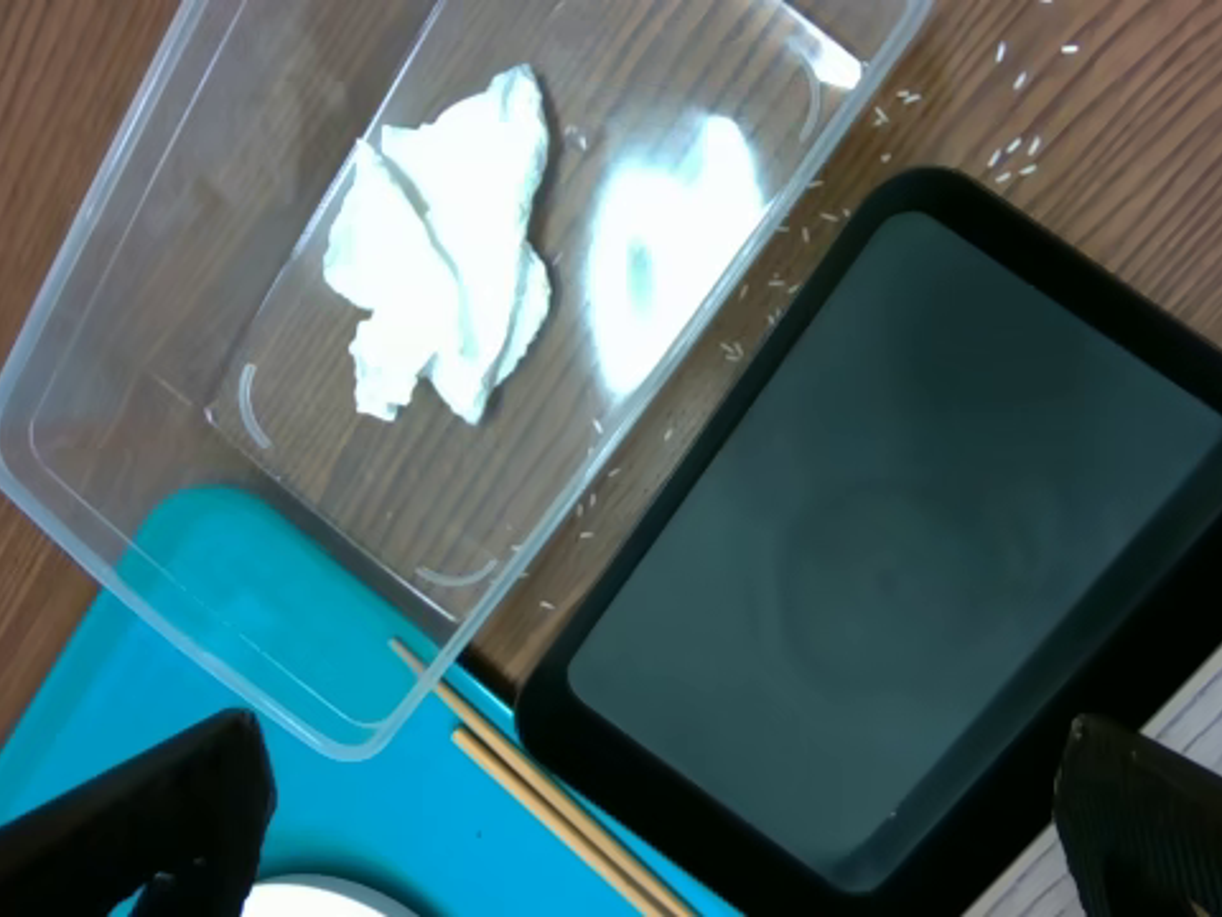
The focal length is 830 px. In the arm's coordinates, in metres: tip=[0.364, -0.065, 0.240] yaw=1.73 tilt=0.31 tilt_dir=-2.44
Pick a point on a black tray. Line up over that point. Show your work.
Black tray: at (922, 536)
Spot straight below the gripper: (761, 444)
Gap right in the picture ≈ 0.064 m
Gap up in the picture ≈ -0.035 m
Picture right, in the arm's axes = (cos(yaw), sin(yaw)) = (cos(1.73), sin(1.73)) = (-0.159, 0.987)
Picture up, in the arm's axes = (-sin(yaw), cos(yaw)) = (-0.987, -0.159)
Move = gap right × picture right + gap up × picture up = 0.064 × (-0.159, 0.987) + (-0.035) × (-0.987, -0.159) = (0.024, 0.069) m
Target = tip + move = (0.364, -0.065) + (0.024, 0.069) = (0.388, 0.004) m
Distance to move = √(0.024² + 0.069²) = 0.073 m
Lined up already (within 0.02 m)? 0.073 ≥ 0.02, so no
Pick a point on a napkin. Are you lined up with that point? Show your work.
Napkin: at (451, 243)
Spot straight below the gripper: (761, 444)
Gap right in the picture ≈ -0.123 m
Gap up in the picture ≈ 0.079 m
Picture right, in the arm's axes = (cos(yaw), sin(yaw)) = (cos(1.73), sin(1.73)) = (-0.159, 0.987)
Picture up, in the arm's axes = (-sin(yaw), cos(yaw)) = (-0.987, -0.159)
Move = gap right × picture right + gap up × picture up = -0.123 × (-0.159, 0.987) + 0.079 × (-0.987, -0.159) = (-0.058, -0.134) m
Target = tip + move = (0.364, -0.065) + (-0.058, -0.134) = (0.306, -0.199) m
Distance to move = √((-0.058)² + (-0.134)²) = 0.146 m
Lined up (within 0.02 m)? 0.146 ≥ 0.02, so no
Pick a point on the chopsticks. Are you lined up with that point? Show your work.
Chopsticks: at (530, 767)
Spot straight below the gripper: (761, 444)
Gap right in the picture ≈ -0.101 m
Gap up in the picture ≈ -0.153 m
Picture right, in the arm's axes = (cos(yaw), sin(yaw)) = (cos(1.73), sin(1.73)) = (-0.159, 0.987)
Picture up, in the arm's axes = (-sin(yaw), cos(yaw)) = (-0.987, -0.159)
Move = gap right × picture right + gap up × picture up = -0.101 × (-0.159, 0.987) + (-0.153) × (-0.987, -0.159) = (0.167, -0.075) m
Target = tip + move = (0.364, -0.065) + (0.167, -0.075) = (0.531, -0.140) m
Distance to move = √(0.167² + (-0.075)²) = 0.183 m
Lined up (within 0.02 m)? 0.183 ≥ 0.02, so no
